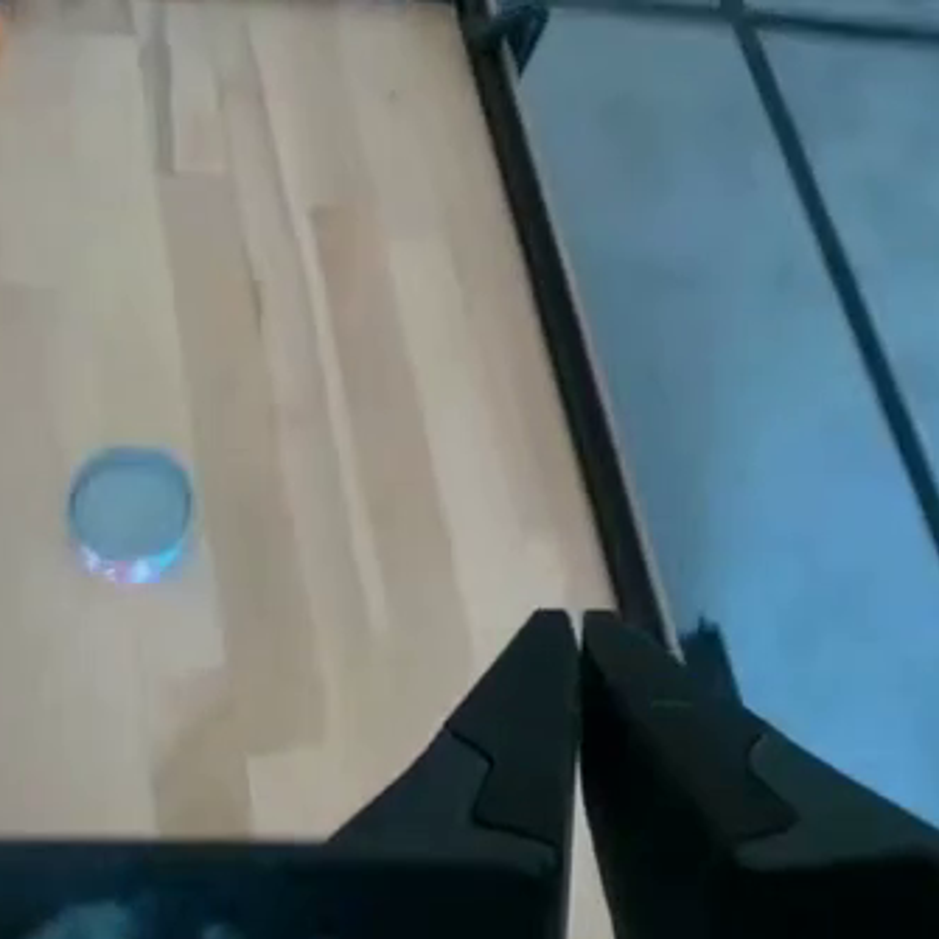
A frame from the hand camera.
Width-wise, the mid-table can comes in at 0.062 m.
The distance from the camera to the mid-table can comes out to 0.479 m.
